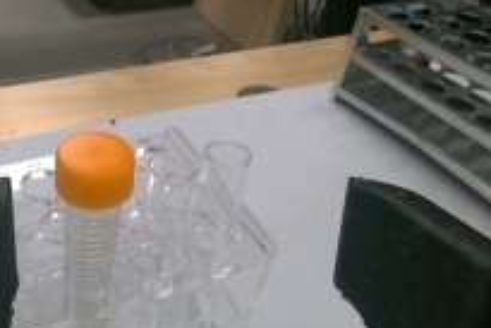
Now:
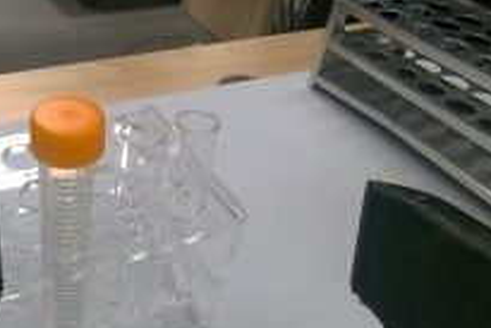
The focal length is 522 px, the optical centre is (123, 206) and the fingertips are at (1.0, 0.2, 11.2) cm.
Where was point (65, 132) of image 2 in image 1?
[93, 173]
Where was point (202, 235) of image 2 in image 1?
[231, 270]
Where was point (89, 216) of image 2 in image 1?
[115, 252]
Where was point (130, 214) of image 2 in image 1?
[155, 246]
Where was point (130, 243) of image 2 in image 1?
[156, 278]
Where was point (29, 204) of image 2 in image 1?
[52, 237]
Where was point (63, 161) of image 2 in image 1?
[90, 204]
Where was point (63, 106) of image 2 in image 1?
[90, 144]
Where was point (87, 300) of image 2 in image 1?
out of view
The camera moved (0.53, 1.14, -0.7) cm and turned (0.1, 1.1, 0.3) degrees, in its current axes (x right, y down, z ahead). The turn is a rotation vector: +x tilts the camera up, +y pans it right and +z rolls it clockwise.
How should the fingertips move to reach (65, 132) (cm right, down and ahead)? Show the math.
Same point in image 1: (93, 173)
Lens distortion: small
With the camera's turn undone = (93, 173) rotated by (-0.1, -1.1, -0.3) degrees = (83, 174)
Parallax in y = 174 - 132 = 42 px
Pixels from centre = 174 - 206 = -32 px
Depth = (focal length * move down - pixels from centre * move ahead) / parallax = (522 * 1.14 - (-32) * (-0.7)) / 42 = (595.08 - 22.4) / 42 = 572.68 / 42 = 13.6 cm
Right of the camera = (x - centre x) * depth / focal length = (65 - 123) * 13.6 / 522 = -1.5 cm
Down from the camera = (y - centre y) * depth / focal length = (132 - 206) * 13.6 / 522 = -1.9 cm
From the fingertips = (right, down, depth) - fingertips = (-1.5, -1.9, 13.6) - (1.0, 0.2, 11.2) = (-2.5, -2.1, 2.4) cm
Would closing now pinch that exact spot? no
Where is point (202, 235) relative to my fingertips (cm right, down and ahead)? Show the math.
Same point in image 1: (231, 270)
Lens distortion: small
With the camera's turn undone = (231, 270) rotated by (-0.1, -1.1, -0.3) degrees = (221, 270)
Parallax in y = 270 - 235 = 35 px
Pixels from centre = 270 - 206 = 64 px
Depth = (focal length * move down - pixels from centre * move ahead) / parallax = (522 * 1.14 - 64 * (-0.7)) / 35 = (595.08 - (-44.8)) / 35 = 639.88 / 35 = 18.3 cm
Right of the camera = (x - centre x) * depth / focal length = (202 - 123) * 18.3 / 522 = 2.8 cm
Down from the camera = (y - centre y) * depth / focal length = (235 - 206) * 18.3 / 522 = 1.0 cm
From the fingertips = (right, down, depth) - fingertips = (2.8, 1.0, 18.3) - (1.0, 0.2, 11.2) = (1.8, 0.8, 7.1) cm
Would closing now pinch that exact spot? no
